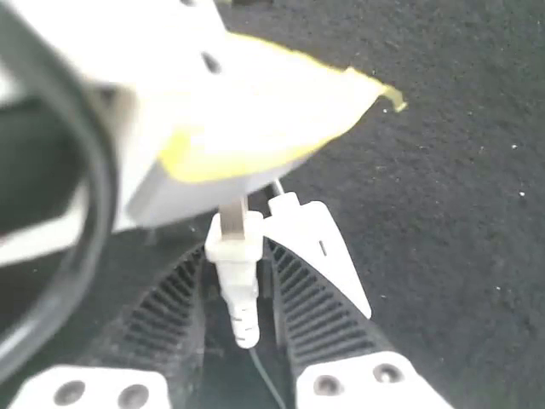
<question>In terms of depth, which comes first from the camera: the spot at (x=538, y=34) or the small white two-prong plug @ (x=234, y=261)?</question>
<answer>Between the small white two-prong plug @ (x=234, y=261) and the spot at (x=538, y=34), the nearer to the camera turns out to be the small white two-prong plug @ (x=234, y=261).</answer>
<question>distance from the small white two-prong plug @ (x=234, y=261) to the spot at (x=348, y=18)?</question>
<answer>The segment joining the small white two-prong plug @ (x=234, y=261) and the spot at (x=348, y=18) has a length of 12.8cm.</answer>
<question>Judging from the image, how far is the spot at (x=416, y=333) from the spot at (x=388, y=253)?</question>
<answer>The actual distance between the spot at (x=416, y=333) and the spot at (x=388, y=253) is close to 3.5cm.</answer>
